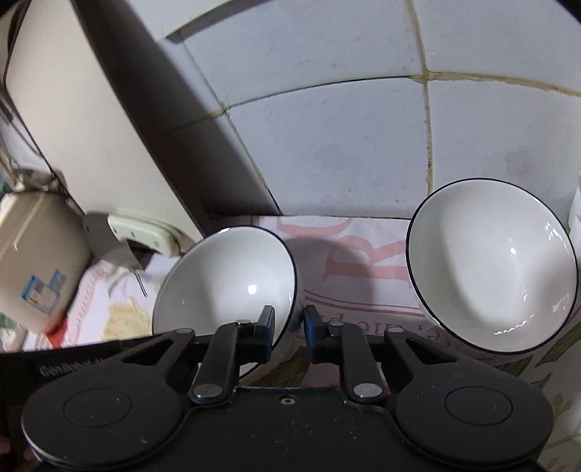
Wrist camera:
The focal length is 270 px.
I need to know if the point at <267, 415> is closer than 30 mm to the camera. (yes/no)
no
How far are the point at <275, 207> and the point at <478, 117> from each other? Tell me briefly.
Approximately 209 mm.
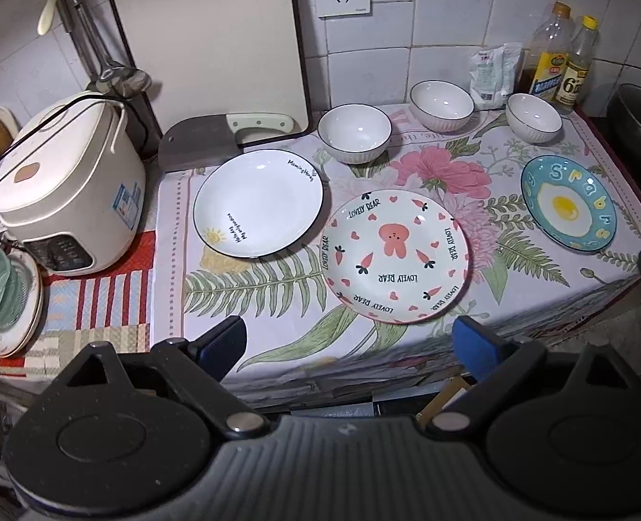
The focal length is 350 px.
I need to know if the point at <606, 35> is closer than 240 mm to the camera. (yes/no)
no
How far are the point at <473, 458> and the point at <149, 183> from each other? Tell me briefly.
Approximately 655 mm.
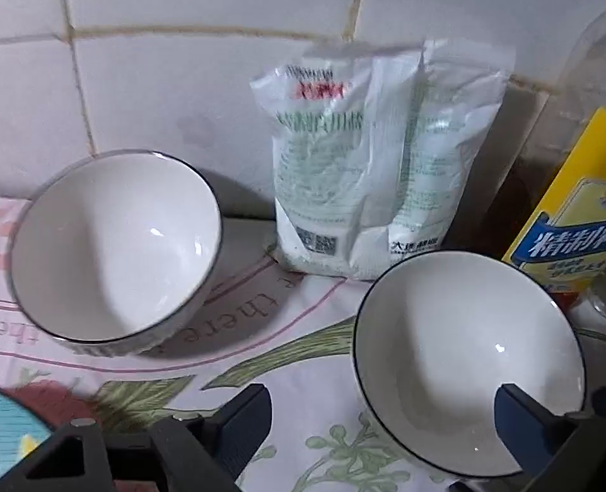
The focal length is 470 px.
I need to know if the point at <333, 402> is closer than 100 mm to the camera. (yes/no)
no
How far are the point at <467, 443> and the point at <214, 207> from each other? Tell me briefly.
Approximately 182 mm.
